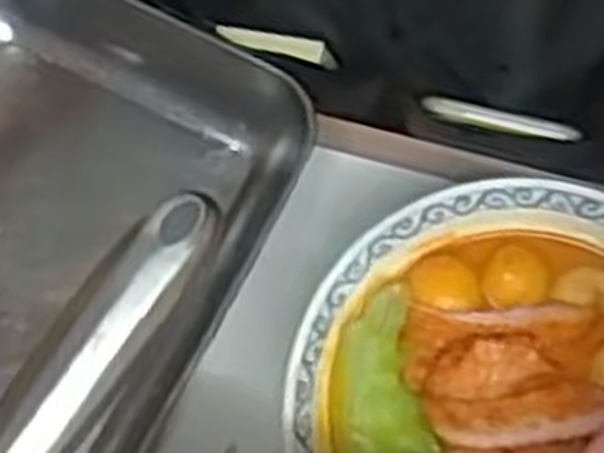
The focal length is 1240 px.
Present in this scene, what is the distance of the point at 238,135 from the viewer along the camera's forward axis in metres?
0.574

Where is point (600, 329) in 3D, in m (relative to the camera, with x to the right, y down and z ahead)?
(0.120, 0.041, 0.495)

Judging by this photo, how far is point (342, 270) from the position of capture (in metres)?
0.490

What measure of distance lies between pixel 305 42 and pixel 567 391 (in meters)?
0.207

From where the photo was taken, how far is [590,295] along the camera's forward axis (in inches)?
19.74

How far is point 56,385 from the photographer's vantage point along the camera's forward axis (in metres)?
0.367

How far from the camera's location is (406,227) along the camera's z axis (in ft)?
1.626

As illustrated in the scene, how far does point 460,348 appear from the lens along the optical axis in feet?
1.577

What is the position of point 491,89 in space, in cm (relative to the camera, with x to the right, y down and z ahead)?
(7.9, -5.8, 51.1)

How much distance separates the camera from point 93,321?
37.2 centimetres

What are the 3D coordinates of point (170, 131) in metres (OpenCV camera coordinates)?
(-0.062, -0.045, 0.584)

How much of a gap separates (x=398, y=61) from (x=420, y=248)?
0.081 metres

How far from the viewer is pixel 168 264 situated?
1.242ft

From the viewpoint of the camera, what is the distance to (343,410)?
478mm

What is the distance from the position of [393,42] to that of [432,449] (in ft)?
0.531
